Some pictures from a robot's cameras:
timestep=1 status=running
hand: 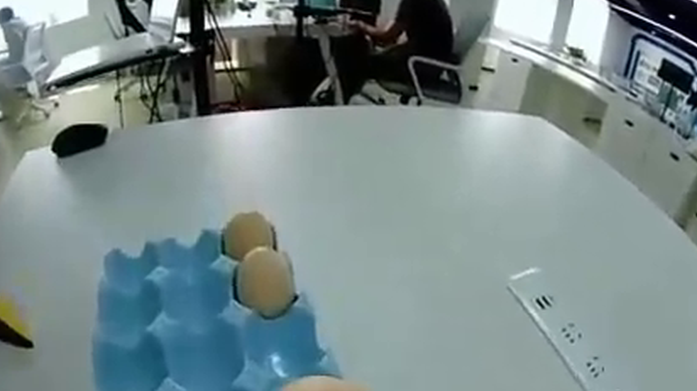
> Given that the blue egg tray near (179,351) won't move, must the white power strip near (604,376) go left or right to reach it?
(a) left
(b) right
(a)
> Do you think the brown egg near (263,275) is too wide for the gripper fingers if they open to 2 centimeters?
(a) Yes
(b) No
(a)
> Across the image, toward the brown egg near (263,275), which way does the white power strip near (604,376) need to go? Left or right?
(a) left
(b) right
(a)
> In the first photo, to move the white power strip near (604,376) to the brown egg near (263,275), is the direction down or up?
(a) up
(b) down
(a)
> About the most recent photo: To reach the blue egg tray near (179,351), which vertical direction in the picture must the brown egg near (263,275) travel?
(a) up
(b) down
(b)
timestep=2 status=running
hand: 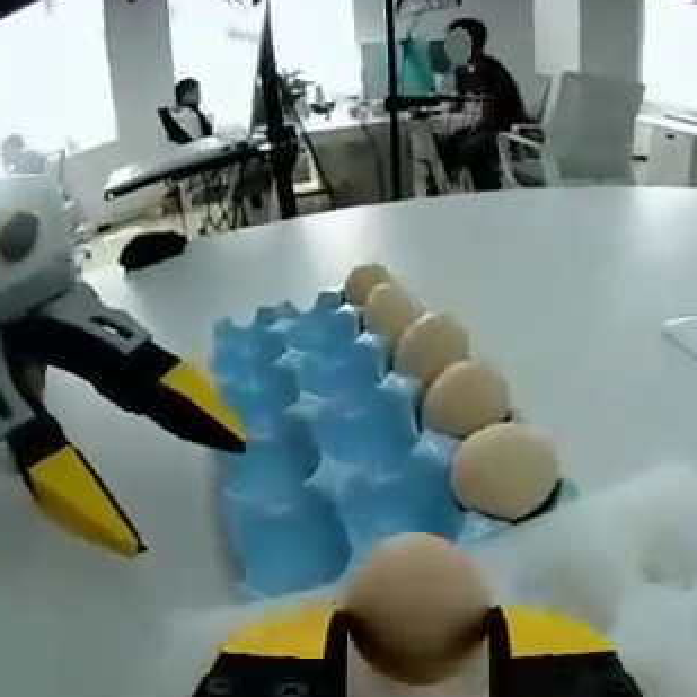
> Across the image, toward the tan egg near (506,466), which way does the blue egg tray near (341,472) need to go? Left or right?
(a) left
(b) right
(b)
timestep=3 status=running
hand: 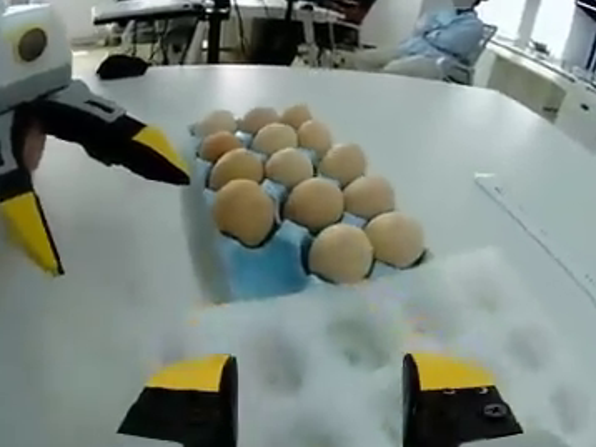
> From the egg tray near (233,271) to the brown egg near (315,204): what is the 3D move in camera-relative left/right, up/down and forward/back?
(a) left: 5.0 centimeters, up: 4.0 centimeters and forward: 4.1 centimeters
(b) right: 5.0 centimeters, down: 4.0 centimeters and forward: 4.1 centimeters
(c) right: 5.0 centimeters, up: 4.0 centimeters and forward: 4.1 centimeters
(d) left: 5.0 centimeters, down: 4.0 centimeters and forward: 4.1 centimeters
(c)
